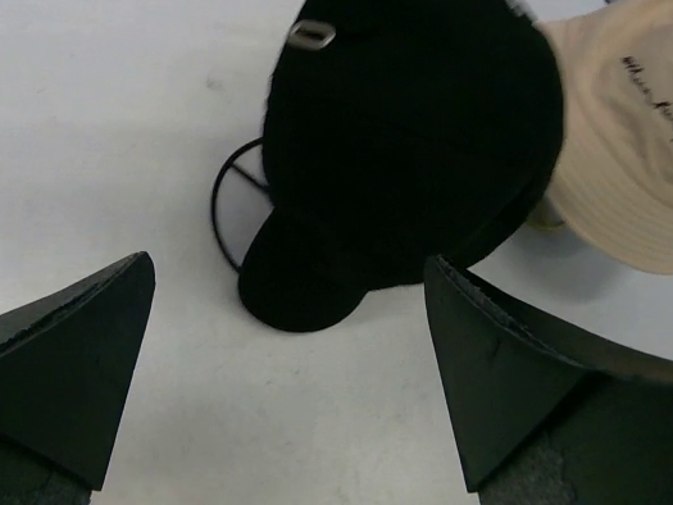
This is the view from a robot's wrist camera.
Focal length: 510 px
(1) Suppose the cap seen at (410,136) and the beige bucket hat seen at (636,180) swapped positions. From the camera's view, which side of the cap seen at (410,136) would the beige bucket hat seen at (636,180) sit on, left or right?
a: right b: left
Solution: b
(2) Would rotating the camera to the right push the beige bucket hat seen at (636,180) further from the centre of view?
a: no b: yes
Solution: a
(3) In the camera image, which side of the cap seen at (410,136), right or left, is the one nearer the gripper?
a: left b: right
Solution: a
